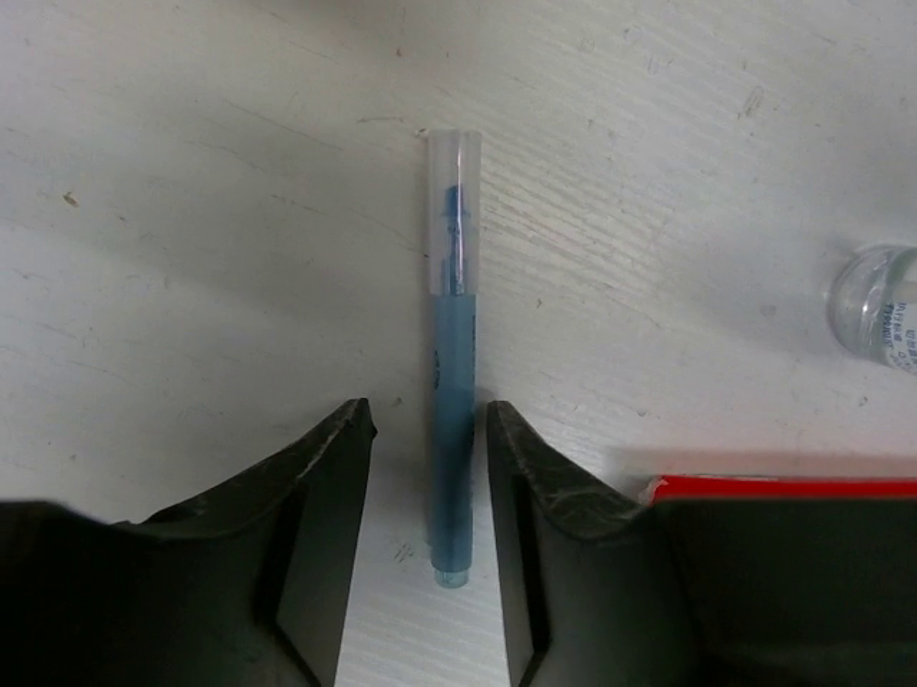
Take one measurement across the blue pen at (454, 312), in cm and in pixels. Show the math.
Real size ≈ 12.3 cm
Edges: (454, 130), (454, 587)
Size in pixels = 587 − 130 = 457 px
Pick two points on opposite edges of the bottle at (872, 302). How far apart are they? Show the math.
Real size ≈ 2.9 cm
Edges: (872, 249), (872, 359)
Size in pixels = 359 − 249 = 110 px
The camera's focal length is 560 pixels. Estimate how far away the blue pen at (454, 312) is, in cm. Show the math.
Distance from the camera = focal length × real size ÷ size in pixels = 560 × 12.3 ÷ 457 = 15.1 cm
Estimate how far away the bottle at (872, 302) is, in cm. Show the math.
Distance from the camera = focal length × real size ÷ size in pixels = 560 × 2.9 ÷ 110 = 14.8 cm
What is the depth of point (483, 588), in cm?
16.4
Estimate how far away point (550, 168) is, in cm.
14.1
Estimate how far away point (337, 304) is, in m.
0.145
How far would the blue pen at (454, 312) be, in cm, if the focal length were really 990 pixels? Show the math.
Distance from the camera = focal length × real size ÷ size in pixels = 990 × 12.3 ÷ 457 = 26.6 cm
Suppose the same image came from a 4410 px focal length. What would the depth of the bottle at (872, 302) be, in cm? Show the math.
Distance from the camera = focal length × real size ÷ size in pixels = 4410 × 2.9 ÷ 110 = 116.3 cm
